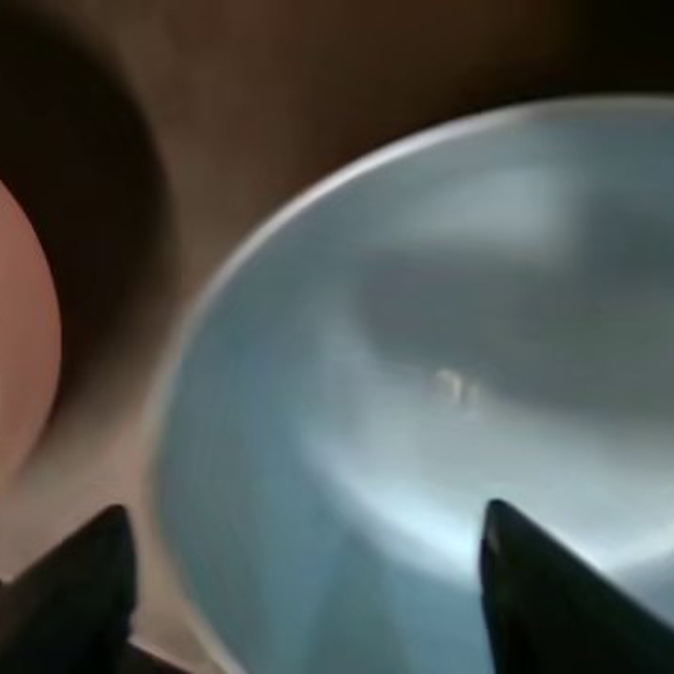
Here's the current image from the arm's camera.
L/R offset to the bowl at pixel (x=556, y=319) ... Right by 56 millimeters
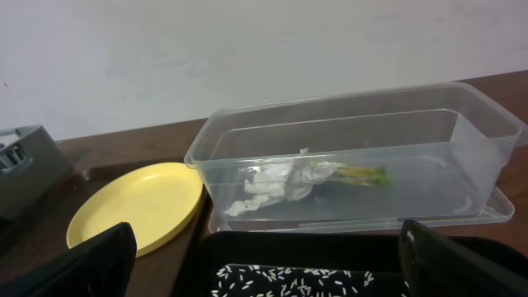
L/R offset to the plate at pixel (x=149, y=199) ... Left by 171 millimeters
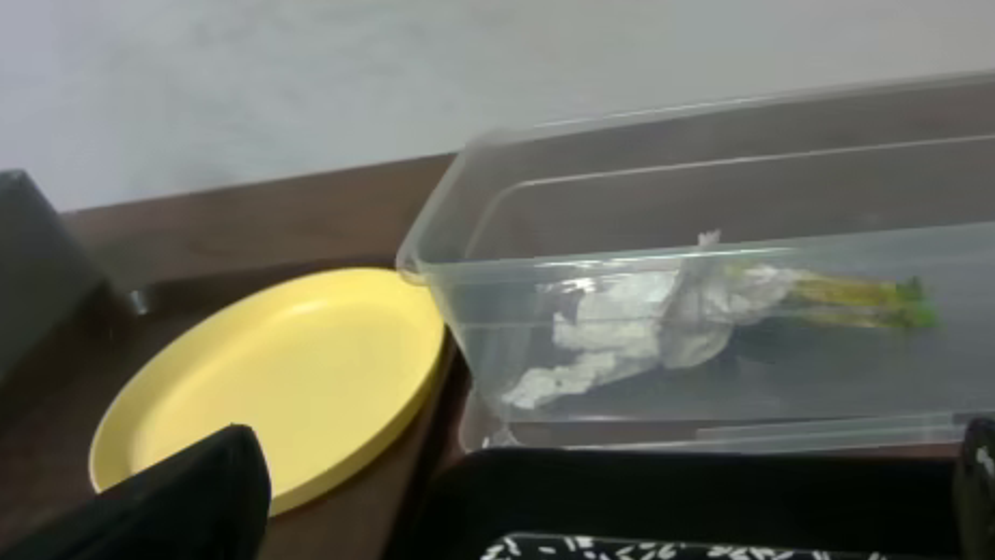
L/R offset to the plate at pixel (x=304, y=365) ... Left by 171 millimeters
